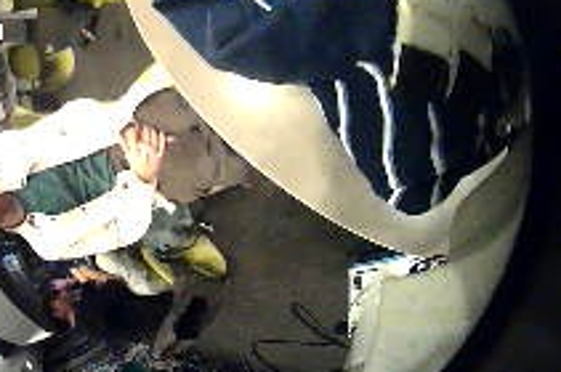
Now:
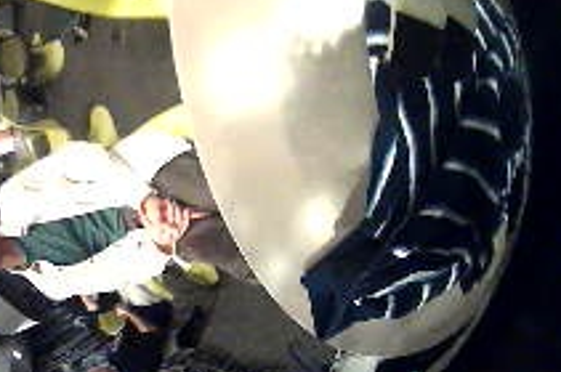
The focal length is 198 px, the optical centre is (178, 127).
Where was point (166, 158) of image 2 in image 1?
[146, 93]
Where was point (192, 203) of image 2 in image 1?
[171, 130]
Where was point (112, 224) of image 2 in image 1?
[102, 169]
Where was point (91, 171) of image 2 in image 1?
[85, 118]
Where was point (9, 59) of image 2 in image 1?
[24, 62]
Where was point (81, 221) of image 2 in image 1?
[73, 169]
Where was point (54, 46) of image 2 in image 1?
[66, 52]
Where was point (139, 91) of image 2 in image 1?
hidden
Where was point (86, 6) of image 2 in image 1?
out of view
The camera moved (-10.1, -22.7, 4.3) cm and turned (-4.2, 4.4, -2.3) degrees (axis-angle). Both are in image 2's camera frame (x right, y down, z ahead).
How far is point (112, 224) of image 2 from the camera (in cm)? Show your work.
Same point in image 1: (102, 169)
Lens distortion: too large to triangulate
Depth by eye ≈ 58.3 cm
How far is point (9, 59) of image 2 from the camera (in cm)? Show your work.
Same point in image 1: (24, 62)
Lens distortion: too large to triangulate
Depth by eye ≈ 160.4 cm
